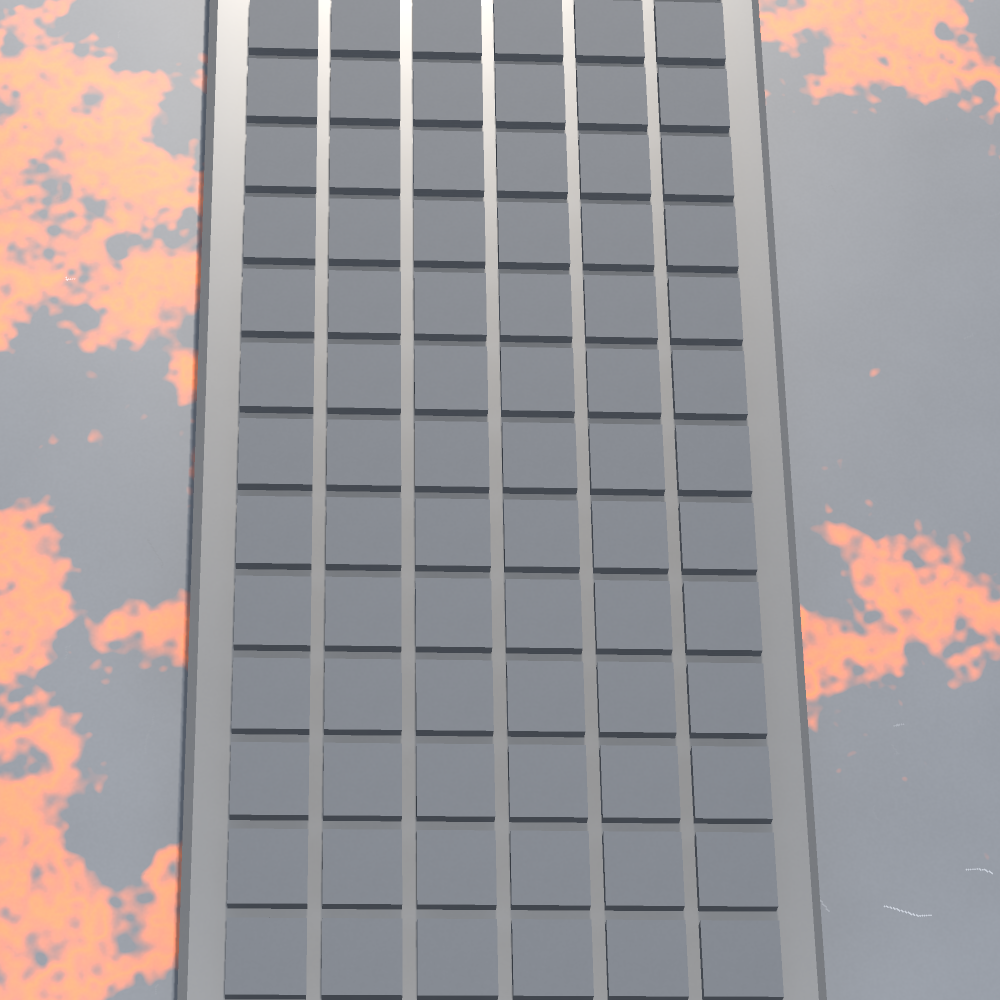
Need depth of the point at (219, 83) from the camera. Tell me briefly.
0.716 meters.
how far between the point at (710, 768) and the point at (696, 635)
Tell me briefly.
Straight line: 0.030 meters.
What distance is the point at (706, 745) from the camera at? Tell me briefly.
0.646 meters from the camera.
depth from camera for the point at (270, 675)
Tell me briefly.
It's 0.644 meters away.
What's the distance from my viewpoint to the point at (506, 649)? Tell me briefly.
0.652 meters, roughly.
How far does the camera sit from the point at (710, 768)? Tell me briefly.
The depth is 0.641 meters.
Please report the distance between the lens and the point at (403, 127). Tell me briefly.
I'd say 0.714 meters.
